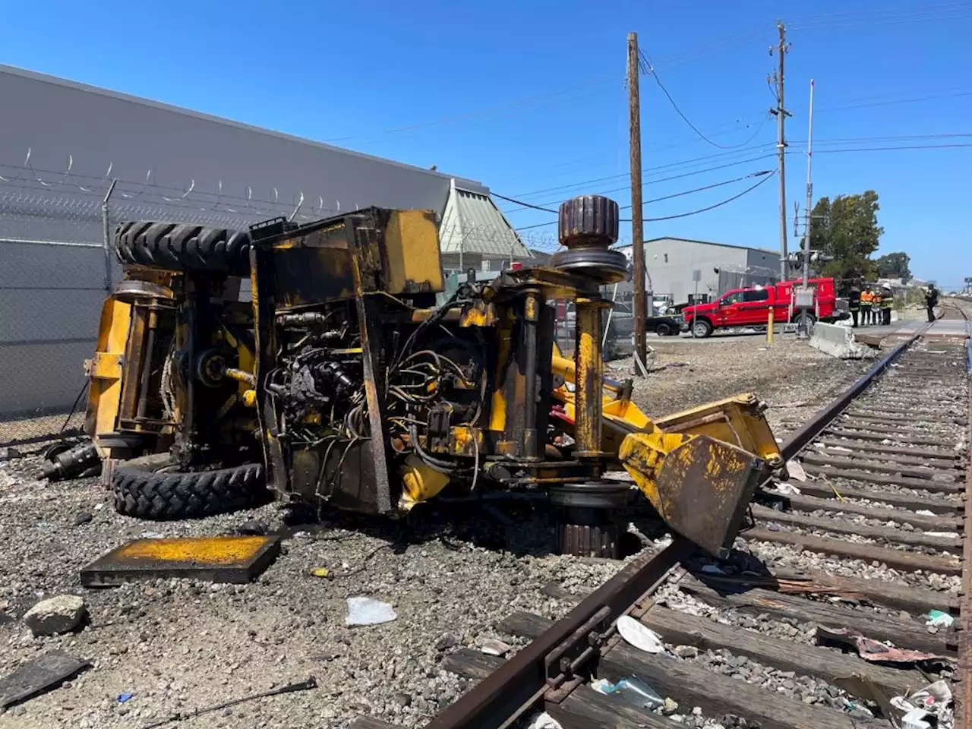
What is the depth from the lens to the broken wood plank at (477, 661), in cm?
300.2
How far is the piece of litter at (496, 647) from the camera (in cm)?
316.0
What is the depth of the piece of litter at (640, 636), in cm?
315.2
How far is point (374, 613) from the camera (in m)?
3.639
